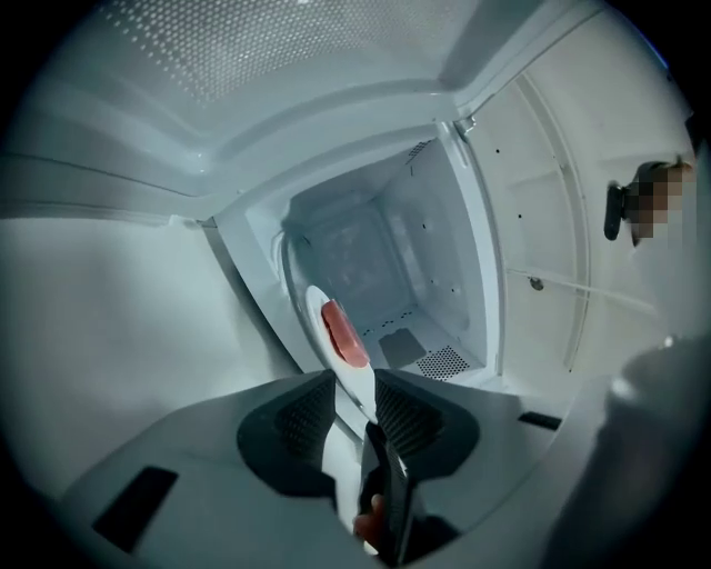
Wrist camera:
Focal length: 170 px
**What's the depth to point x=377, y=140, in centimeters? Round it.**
Approximately 10 centimeters

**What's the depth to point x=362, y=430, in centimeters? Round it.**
Approximately 19 centimeters

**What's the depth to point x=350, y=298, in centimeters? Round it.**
Approximately 40 centimeters

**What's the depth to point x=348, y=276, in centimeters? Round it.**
Approximately 38 centimeters

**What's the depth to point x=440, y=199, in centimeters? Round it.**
Approximately 15 centimeters

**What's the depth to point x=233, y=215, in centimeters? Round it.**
Approximately 11 centimeters

